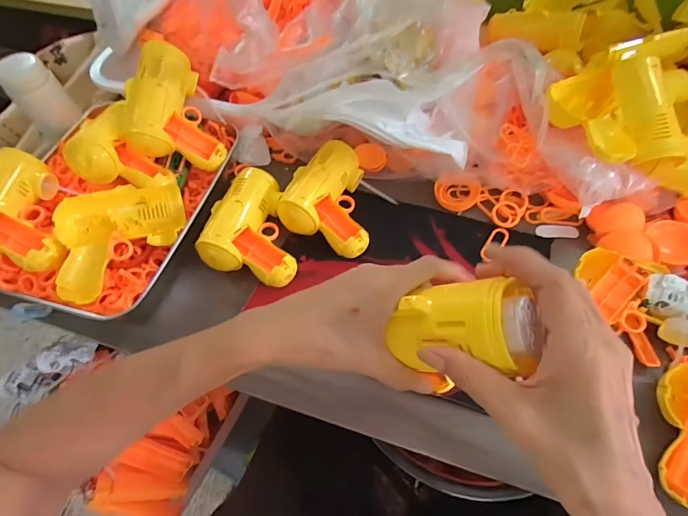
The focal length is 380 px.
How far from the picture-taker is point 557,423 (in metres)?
0.184

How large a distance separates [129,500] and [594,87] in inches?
29.95

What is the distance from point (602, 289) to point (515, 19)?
0.393m

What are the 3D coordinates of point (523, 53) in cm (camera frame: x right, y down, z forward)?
(20.7, -23.7, 44.0)

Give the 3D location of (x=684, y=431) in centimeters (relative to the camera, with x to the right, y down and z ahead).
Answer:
(30.6, 15.6, 34.2)

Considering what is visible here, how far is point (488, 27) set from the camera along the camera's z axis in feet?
1.857

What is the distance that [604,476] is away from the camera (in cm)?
17.7

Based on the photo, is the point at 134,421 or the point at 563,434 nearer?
the point at 563,434

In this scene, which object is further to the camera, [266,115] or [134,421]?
[266,115]

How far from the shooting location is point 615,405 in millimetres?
183

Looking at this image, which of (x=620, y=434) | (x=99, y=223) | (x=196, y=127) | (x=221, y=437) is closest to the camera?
(x=620, y=434)

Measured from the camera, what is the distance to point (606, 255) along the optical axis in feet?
1.400

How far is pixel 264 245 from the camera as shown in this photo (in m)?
0.452

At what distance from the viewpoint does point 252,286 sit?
1.480 ft

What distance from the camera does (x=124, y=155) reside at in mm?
471

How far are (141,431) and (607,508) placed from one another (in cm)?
27.9

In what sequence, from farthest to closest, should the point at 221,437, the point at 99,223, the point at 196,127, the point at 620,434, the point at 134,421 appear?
1. the point at 221,437
2. the point at 196,127
3. the point at 99,223
4. the point at 134,421
5. the point at 620,434

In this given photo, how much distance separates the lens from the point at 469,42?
49.8 centimetres

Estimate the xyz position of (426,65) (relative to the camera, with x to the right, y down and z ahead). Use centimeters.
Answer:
(10.8, -25.1, 49.8)

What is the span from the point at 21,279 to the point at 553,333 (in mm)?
527

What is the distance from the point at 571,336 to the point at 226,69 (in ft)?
1.568

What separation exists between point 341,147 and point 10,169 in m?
0.389

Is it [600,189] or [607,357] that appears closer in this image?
[607,357]
